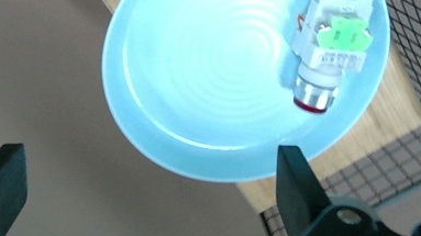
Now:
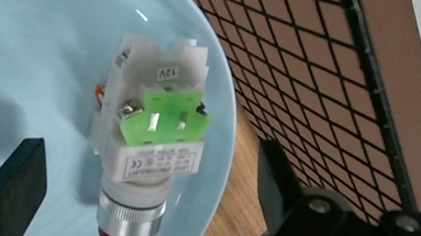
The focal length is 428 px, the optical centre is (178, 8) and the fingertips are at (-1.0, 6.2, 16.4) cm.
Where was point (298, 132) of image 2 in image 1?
out of view
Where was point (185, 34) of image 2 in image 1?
out of view
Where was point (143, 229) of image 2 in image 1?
[322, 101]
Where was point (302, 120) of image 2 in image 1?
out of view
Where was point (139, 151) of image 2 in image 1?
[326, 52]
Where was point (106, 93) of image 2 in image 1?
[306, 18]
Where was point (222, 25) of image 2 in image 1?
out of view
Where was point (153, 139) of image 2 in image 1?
[335, 46]
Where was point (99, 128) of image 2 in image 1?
[300, 39]
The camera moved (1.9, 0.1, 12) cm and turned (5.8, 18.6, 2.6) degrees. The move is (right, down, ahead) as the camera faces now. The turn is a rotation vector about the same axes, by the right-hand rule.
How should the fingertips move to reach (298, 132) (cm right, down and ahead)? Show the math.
Match in image 1: out of view, so can't triangulate
Depth by eye ~ 17.0 cm
Right of the camera = (x - centre x) * depth / focal length = (298 - 178) * 17.0 / 428 = 4.8 cm
Down from the camera = (y - centre y) * depth / focal length = (132 - 8) * 17.0 / 428 = 4.9 cm
From the fingertips = (right, down, depth) - fingertips = (4.8, 4.9, 17.0) - (-1.0, 6.2, 16.4) = (5.8, -1.3, 0.6) cm
Between the fingers? no
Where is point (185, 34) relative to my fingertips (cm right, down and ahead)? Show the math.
Match in image 1: out of view, so can't triangulate
Depth by eye ~ 17.2 cm
Right of the camera = (x - centre x) * depth / focal length = (185 - 178) * 17.2 / 428 = 0.3 cm
Down from the camera = (y - centre y) * depth / focal length = (34 - 8) * 17.2 / 428 = 1.0 cm
From the fingertips = (right, down, depth) - fingertips = (0.3, 1.0, 17.2) - (-1.0, 6.2, 16.4) = (1.3, -5.2, 0.8) cm
Between the fingers? no
